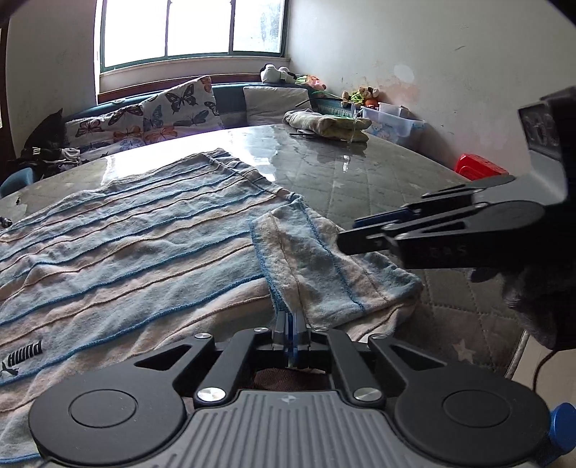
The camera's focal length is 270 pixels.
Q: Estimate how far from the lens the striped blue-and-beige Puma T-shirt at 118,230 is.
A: 10.1 in
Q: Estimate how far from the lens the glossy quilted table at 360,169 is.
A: 17.4 in
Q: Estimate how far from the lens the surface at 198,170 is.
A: 15.2 in
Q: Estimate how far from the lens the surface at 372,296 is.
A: 7.6 in
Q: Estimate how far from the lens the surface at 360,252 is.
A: 7.4 in
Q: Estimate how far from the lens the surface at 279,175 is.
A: 15.3 in
